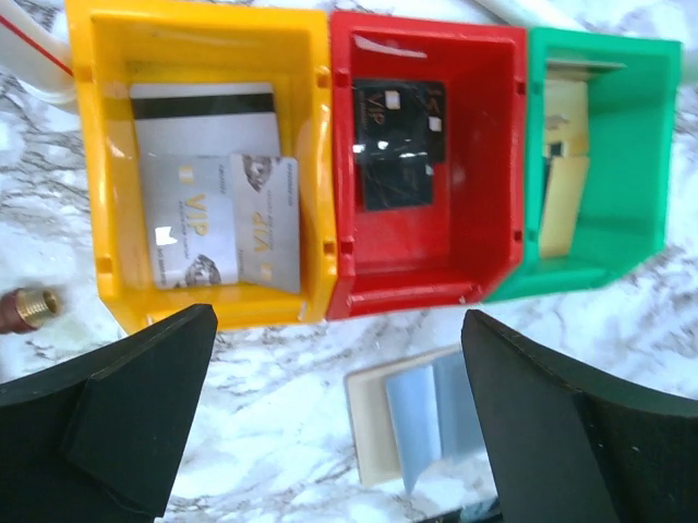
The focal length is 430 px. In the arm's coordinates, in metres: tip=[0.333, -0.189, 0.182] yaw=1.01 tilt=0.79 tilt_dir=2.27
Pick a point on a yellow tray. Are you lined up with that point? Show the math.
Yellow tray: pixel (127, 43)
Going straight down, the gripper lands at: (282, 271)
Offset right in the image ≈ -0.080 m
Offset up in the image ≈ 0.125 m
Image right, in the arm's axes = (cos(yaw), sin(yaw)) = (cos(1.01), sin(1.01)) = (0.532, 0.847)
Image up, in the arm's axes = (-sin(yaw), cos(yaw)) = (-0.847, 0.532)
Move = offset right × image right + offset up × image up = -0.080 × (0.532, 0.847) + 0.125 × (-0.847, 0.532) = (-0.148, -0.001) m
New position = tip + move = (0.333, -0.189) + (-0.148, -0.001) = (0.185, -0.190) m
Distance to move = √((-0.148)² + (-0.001)²) = 0.148 m
Lined up (within 0.02 m)? 0.148 ≥ 0.02, so no
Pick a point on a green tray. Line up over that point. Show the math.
Green tray: pixel (622, 222)
Going straight down, the gripper lands at: (282, 271)
Offset right in the image ≈ 0.256 m
Offset up in the image ≈ 0.030 m
Image right, in the arm's axes = (cos(yaw), sin(yaw)) = (cos(1.01), sin(1.01)) = (0.532, 0.847)
Image up, in the arm's axes = (-sin(yaw), cos(yaw)) = (-0.847, 0.532)
Move = offset right × image right + offset up × image up = 0.256 × (0.532, 0.847) + 0.030 × (-0.847, 0.532) = (0.111, 0.233) m
New position = tip + move = (0.333, -0.189) + (0.111, 0.233) = (0.444, 0.044) m
Distance to move = √(0.111² + 0.233²) = 0.258 m
Lined up before the move (within 0.02 m)? 0.258 ≥ 0.02, so no
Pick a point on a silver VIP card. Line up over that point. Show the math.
Silver VIP card: pixel (265, 180)
Going straight down, the gripper lands at: (282, 271)
Offset right in the image ≈ -0.009 m
Offset up in the image ≈ 0.058 m
Image right, in the arm's axes = (cos(yaw), sin(yaw)) = (cos(1.01), sin(1.01)) = (0.532, 0.847)
Image up, in the arm's axes = (-sin(yaw), cos(yaw)) = (-0.847, 0.532)
Move = offset right × image right + offset up × image up = -0.009 × (0.532, 0.847) + 0.058 × (-0.847, 0.532) = (-0.054, 0.023) m
New position = tip + move = (0.333, -0.189) + (-0.054, 0.023) = (0.279, -0.166) m
Distance to move = √((-0.054)² + 0.023²) = 0.059 m
Lined up before the move (within 0.02 m)? 0.059 ≥ 0.02, so no
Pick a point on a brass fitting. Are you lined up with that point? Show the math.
Brass fitting: pixel (27, 309)
Going straight down, the gripper lands at: (282, 271)
Offset right in the image ≈ -0.148 m
Offset up in the image ≈ -0.018 m
Image right, in the arm's axes = (cos(yaw), sin(yaw)) = (cos(1.01), sin(1.01)) = (0.532, 0.847)
Image up, in the arm's axes = (-sin(yaw), cos(yaw)) = (-0.847, 0.532)
Move = offset right × image right + offset up × image up = -0.148 × (0.532, 0.847) + (-0.018) × (-0.847, 0.532) = (-0.063, -0.135) m
New position = tip + move = (0.333, -0.189) + (-0.063, -0.135) = (0.270, -0.324) m
Distance to move = √((-0.063)² + (-0.135)²) = 0.149 m
Lined up (within 0.02 m)? 0.149 ≥ 0.02, so no
